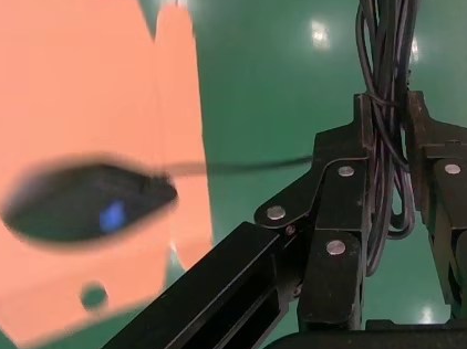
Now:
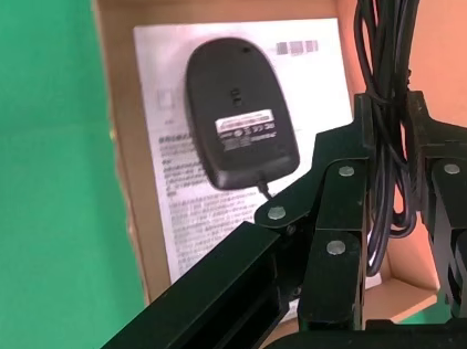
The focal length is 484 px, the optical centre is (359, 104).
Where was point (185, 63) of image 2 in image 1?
out of view
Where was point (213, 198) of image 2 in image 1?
out of view
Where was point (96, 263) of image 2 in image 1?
out of view
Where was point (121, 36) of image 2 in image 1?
out of view
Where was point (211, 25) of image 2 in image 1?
out of view
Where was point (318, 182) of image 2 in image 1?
on the gripper
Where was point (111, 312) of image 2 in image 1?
out of view
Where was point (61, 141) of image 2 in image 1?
out of view
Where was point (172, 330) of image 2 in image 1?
on the gripper
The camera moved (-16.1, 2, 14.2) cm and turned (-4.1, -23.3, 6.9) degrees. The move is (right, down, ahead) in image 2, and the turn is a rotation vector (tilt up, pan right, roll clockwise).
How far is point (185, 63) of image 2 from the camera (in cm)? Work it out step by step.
Match in image 1: out of view, so can't triangulate
Depth ≈ 30.9 cm
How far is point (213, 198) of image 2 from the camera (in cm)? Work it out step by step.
Match in image 1: out of view, so can't triangulate
Depth ≈ 30.5 cm
